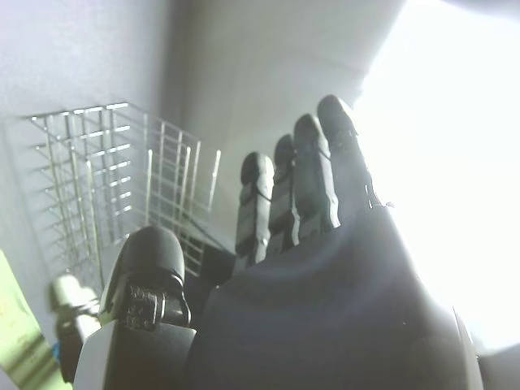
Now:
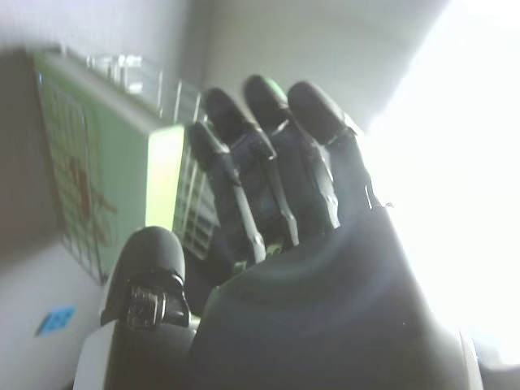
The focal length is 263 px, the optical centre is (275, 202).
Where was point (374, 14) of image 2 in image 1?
[324, 49]
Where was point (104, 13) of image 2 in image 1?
[93, 72]
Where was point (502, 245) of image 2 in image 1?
[468, 235]
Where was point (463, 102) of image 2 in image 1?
[410, 115]
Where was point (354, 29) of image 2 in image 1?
[310, 63]
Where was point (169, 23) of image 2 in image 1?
[149, 72]
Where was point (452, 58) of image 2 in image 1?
[395, 79]
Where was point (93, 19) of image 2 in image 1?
[84, 78]
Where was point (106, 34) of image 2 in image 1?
[96, 89]
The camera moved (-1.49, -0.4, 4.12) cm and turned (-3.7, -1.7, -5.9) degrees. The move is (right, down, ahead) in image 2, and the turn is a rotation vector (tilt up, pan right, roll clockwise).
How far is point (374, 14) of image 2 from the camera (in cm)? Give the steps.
In image 1: (324, 49)
Lens distortion: small
With the camera's turn undone = (324, 49) rotated by (3.7, 1.7, 5.9) degrees = (351, 31)
Disparity in x = 351 - 374 = -23 px
Pixels from centre = 351 - 275 = 76 px
Depth = (focal length × move right - pixels from centre × move ahead) / disparity = (263 × (-1.49) - 76 × 4.12) / (-23) = (-391.87 - 313.12) / (-23) = -704.99 / (-23) = 30.7 cm
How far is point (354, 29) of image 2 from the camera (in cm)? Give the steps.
In image 1: (310, 63)
Lens distortion: small
With the camera's turn undone = (310, 63) rotated by (3.7, 1.7, 5.9) degrees = (335, 45)
Disparity in x = 335 - 354 = -19 px
Pixels from centre = 335 - 275 = 60 px
Depth = (focal length × move right - pixels from centre × move ahead) / disparity = (263 × (-1.49) - 60 × 4.12) / (-19) = (-391.87 - 247.2) / (-19) = -639.07 / (-19) = 33.6 cm
